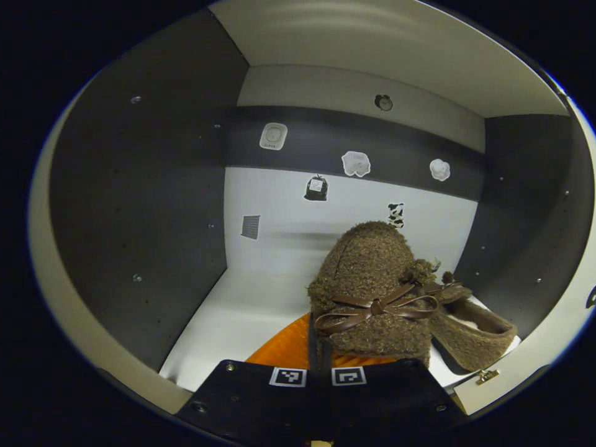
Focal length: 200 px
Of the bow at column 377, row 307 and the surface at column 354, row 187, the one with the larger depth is the surface at column 354, row 187.
